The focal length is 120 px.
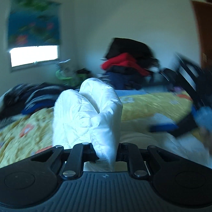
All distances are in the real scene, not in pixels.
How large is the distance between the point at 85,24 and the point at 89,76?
1.30 m

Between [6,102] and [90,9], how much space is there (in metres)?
2.70

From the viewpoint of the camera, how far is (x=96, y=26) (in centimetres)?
229.7

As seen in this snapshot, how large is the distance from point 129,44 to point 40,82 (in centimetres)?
168.8

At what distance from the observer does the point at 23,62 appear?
65.93 inches

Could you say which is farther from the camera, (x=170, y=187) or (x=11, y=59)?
(x=11, y=59)

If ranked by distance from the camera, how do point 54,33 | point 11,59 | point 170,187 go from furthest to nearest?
point 54,33 > point 11,59 > point 170,187

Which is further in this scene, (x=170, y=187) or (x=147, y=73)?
(x=147, y=73)

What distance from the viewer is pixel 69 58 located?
101.08 inches

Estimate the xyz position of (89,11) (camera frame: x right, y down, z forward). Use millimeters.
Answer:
(-400, -2238, 2225)

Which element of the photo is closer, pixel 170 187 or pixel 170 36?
pixel 170 187

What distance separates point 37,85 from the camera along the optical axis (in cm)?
91.2

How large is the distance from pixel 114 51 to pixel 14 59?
1.68m

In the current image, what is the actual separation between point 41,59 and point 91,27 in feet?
4.27

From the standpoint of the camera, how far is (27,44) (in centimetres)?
162.9

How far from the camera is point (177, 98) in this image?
2.320ft

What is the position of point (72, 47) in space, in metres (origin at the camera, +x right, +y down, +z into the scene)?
(-0.789, -1.400, 2.587)

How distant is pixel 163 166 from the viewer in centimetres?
6.1

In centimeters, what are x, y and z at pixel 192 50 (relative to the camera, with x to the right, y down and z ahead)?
(149.3, -96.2, 154.9)

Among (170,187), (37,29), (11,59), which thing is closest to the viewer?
(170,187)

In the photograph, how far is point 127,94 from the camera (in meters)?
0.87

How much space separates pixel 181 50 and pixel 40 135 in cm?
226.7

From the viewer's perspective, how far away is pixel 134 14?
5.950 ft
